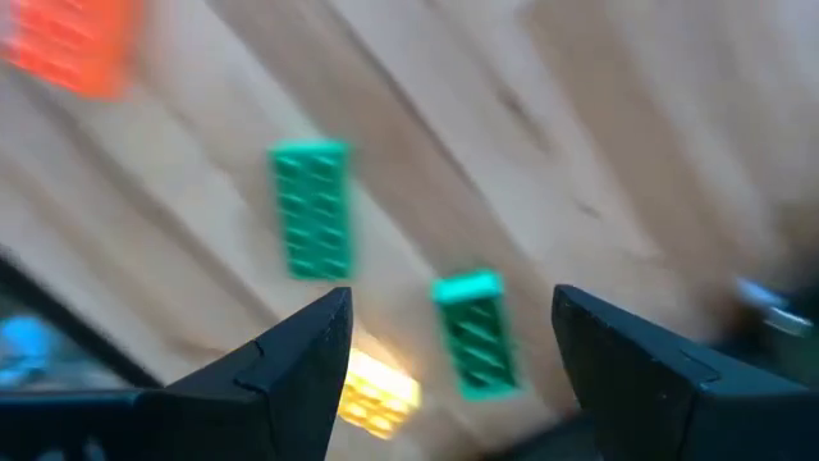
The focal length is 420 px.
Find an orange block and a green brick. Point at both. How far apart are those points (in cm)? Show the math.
Orange block: at (69, 40), depth ~ 17.1 cm
Green brick: at (309, 161), depth ~ 18.9 cm
Offset in the image plane ~ 10.8 cm
Depth offset = 18.9 - 17.1 = 1.8 cm
Straight-line distance = sqrt(offset in the image plane**2 + depth offset**2) = sqrt(10.8**2 + 1.8**2) = 10.9 cm
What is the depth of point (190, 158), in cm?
20.0
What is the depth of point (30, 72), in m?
0.176
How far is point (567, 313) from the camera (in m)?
0.096
